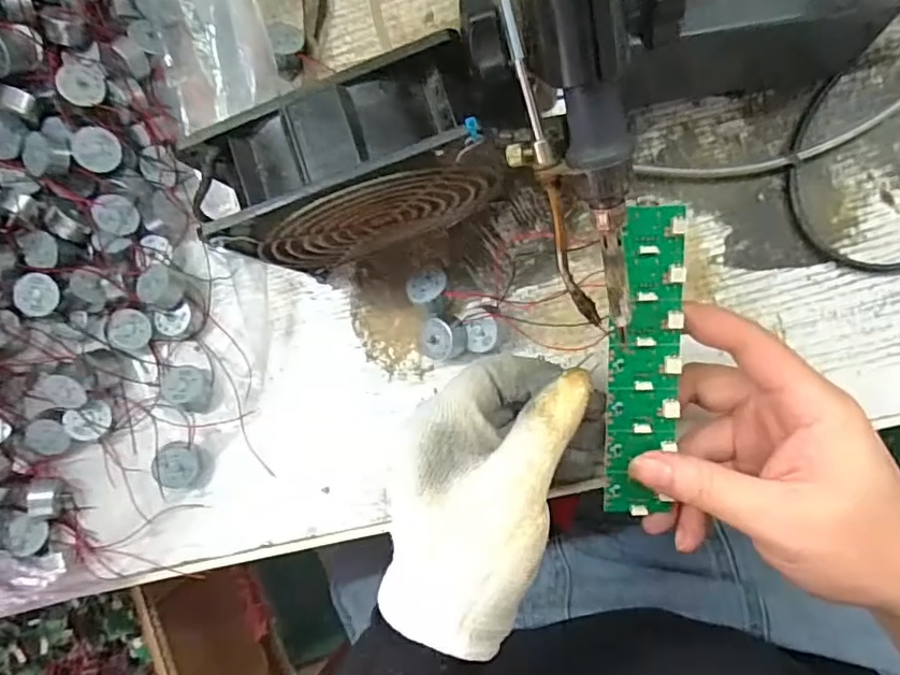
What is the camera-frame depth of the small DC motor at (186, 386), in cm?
34.3
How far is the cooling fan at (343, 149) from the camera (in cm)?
27.9
